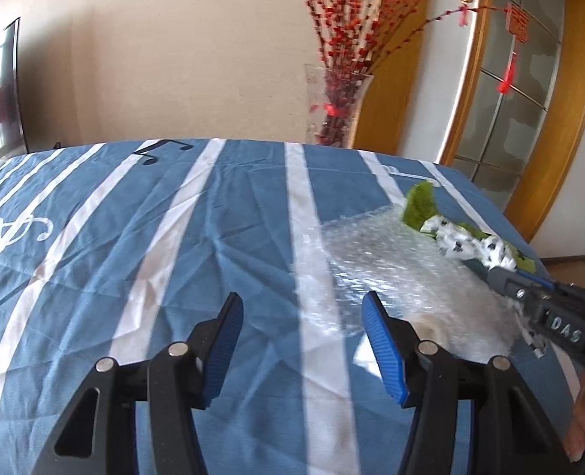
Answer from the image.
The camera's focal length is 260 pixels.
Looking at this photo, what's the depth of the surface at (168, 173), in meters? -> 0.318 meters
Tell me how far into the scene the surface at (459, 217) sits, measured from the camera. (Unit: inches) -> 12.3 inches
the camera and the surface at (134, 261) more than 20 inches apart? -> No
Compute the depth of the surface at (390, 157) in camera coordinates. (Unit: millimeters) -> 443 millimeters
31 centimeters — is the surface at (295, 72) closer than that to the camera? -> No
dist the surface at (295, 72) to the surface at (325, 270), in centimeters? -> 68.7 centimeters
